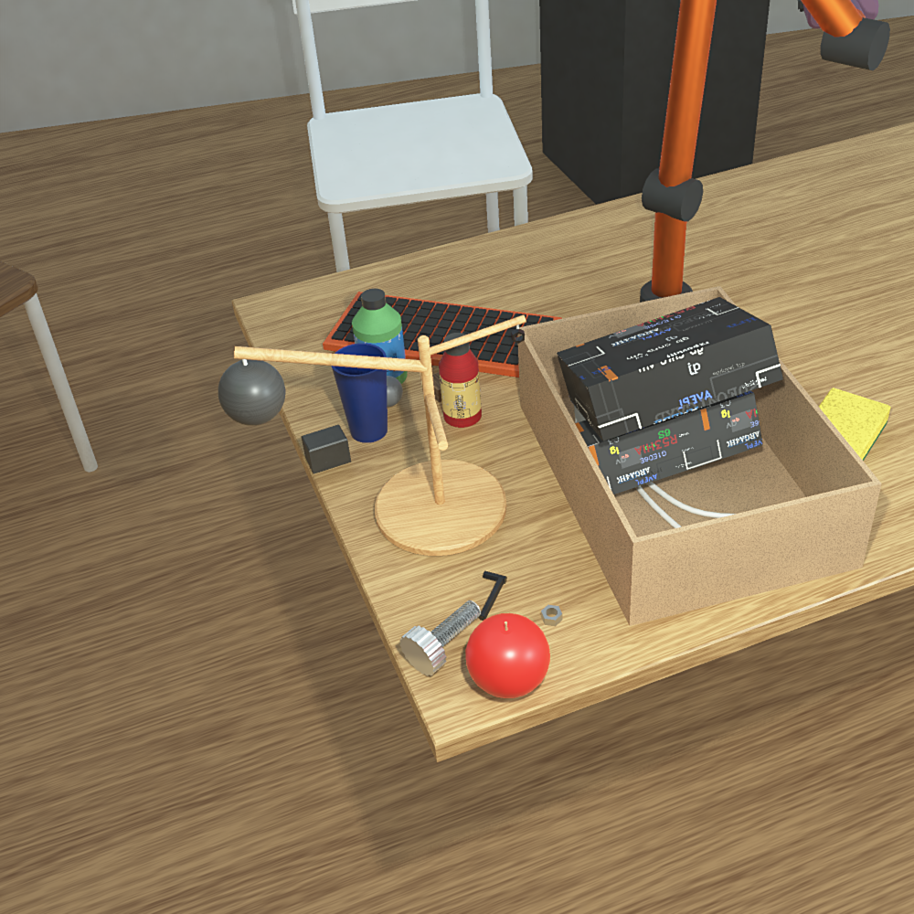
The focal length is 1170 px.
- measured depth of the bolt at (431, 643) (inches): 44.9
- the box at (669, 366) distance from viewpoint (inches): 46.8
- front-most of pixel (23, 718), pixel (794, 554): pixel (794, 554)
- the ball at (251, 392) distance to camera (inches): 45.8
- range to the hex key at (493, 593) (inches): 48.5
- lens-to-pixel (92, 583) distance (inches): 87.2
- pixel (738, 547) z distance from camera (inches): 45.8
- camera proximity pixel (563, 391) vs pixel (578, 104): pixel (563, 391)
